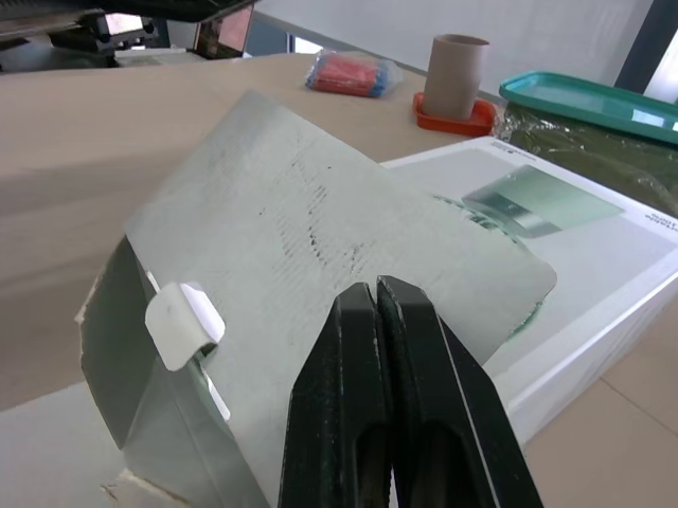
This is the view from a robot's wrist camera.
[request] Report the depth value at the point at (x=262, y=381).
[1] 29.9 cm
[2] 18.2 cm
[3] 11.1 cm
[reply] 3
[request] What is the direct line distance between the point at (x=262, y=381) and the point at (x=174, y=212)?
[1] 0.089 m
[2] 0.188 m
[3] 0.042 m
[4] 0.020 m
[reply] 1
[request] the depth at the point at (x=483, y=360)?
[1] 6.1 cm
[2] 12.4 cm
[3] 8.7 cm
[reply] 3
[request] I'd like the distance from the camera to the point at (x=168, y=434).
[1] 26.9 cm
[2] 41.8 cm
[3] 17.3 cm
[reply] 3
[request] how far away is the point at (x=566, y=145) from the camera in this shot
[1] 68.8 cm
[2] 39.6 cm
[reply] 2
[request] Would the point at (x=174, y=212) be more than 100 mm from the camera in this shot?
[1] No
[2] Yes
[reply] 2
